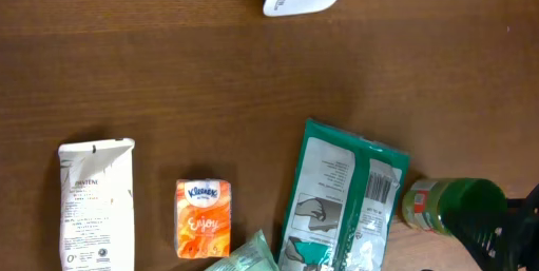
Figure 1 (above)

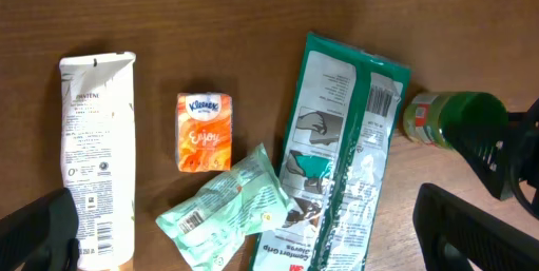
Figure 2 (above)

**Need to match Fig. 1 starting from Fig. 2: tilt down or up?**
up

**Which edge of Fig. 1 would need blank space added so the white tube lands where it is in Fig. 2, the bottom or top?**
bottom

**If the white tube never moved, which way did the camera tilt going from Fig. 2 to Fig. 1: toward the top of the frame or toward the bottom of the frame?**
toward the top of the frame

